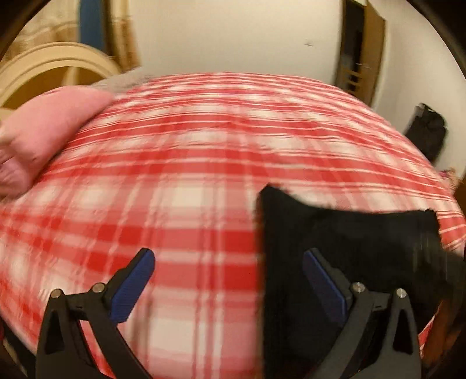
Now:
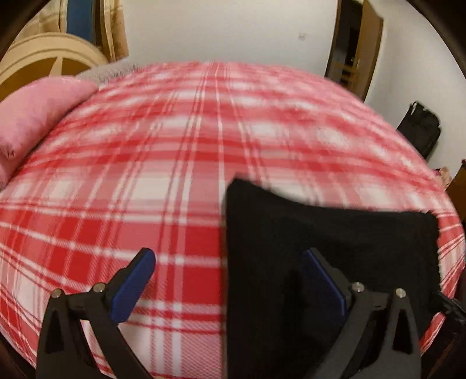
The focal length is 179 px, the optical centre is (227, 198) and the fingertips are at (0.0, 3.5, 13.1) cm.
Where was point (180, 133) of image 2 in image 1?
[205, 145]
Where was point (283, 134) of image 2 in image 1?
[297, 144]
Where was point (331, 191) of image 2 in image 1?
[342, 197]
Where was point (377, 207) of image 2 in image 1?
[382, 210]
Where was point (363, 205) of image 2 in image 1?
[369, 209]
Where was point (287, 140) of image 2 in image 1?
[302, 150]
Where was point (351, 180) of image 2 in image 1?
[360, 186]
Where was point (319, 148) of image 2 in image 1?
[331, 156]
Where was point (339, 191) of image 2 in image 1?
[348, 197]
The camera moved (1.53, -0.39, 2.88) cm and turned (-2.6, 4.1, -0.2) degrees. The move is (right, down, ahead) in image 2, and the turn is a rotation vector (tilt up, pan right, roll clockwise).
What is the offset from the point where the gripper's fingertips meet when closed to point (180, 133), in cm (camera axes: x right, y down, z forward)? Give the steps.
Same point in image 1: (205, 145)
Lens distortion: too large to triangulate
Depth by eye: about 27.6 cm
Right of the camera: about -7.9 cm
Down from the camera: about -10.7 cm
From the fingertips = (right, down, depth) - fingertips = (-7.9, -10.7, 27.6) - (0.0, 3.5, 13.1) = (-7.9, -14.2, 14.5) cm
Between the fingers? no
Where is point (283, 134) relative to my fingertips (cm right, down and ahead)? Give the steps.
Same point in image 1: (297, 144)
Lens distortion: small
With the camera's turn undone = (297, 144) rotated by (2.6, -4.1, 0.2) degrees = (284, 137)
Disparity in y = 137 - 134 = 3 px, too small to triangulate
Depth by eye: about 30.8 cm
Right of the camera: about 10.4 cm
Down from the camera: about -12.0 cm
From the fingertips = (right, down, depth) - fingertips = (10.4, -12.0, 30.8) - (0.0, 3.5, 13.1) = (10.4, -15.5, 17.7) cm
Between the fingers? no
